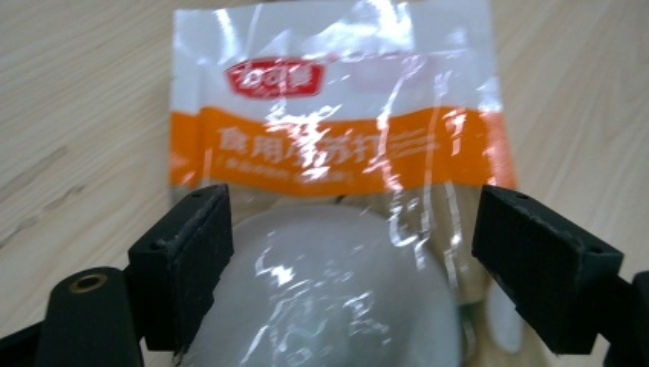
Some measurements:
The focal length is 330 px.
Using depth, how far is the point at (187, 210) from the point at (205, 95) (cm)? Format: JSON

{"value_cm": 8.4}

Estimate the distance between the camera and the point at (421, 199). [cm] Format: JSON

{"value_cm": 13.2}

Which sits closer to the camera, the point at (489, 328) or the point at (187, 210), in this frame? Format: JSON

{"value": "point at (187, 210)"}

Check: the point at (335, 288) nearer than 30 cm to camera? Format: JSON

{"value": true}

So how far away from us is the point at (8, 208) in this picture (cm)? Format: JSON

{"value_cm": 15.4}

